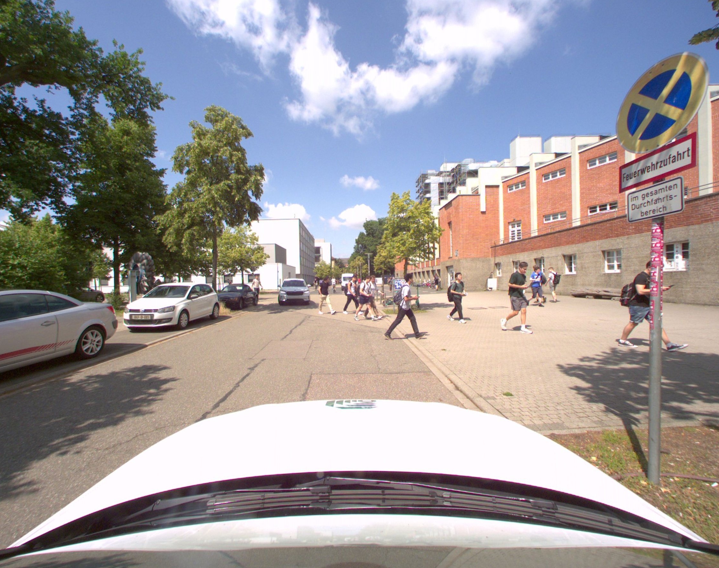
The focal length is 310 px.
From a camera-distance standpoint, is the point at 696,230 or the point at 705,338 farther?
the point at 696,230

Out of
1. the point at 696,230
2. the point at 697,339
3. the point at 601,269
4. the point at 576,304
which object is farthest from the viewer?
the point at 601,269

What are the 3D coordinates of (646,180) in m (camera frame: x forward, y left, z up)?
(2.39, -2.11, 0.76)

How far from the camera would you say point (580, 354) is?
6.25 m

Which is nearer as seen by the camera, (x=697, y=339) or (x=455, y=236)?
(x=697, y=339)

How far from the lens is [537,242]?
73.8 ft

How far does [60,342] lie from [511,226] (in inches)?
1231

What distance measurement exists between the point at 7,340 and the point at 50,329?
620mm

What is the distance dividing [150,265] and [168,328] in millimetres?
9846

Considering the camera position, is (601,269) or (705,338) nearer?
(705,338)

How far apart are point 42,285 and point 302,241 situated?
67.9 meters

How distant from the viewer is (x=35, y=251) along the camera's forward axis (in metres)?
9.07

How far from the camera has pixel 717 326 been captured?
851 cm

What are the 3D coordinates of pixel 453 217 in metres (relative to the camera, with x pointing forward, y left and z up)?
(31.49, -9.27, 6.58)

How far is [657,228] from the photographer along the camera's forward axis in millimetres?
14187

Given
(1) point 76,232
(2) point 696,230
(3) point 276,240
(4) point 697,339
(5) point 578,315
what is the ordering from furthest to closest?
(3) point 276,240, (1) point 76,232, (2) point 696,230, (5) point 578,315, (4) point 697,339

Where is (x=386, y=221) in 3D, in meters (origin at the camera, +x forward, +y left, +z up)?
(14.16, -1.21, 2.79)

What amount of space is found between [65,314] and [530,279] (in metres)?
16.0

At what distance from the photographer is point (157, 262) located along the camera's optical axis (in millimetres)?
20254

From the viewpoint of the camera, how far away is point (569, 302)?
641 inches

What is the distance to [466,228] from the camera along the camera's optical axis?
2950 cm

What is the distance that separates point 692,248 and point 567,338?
32.7 ft

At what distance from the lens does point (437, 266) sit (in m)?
43.6
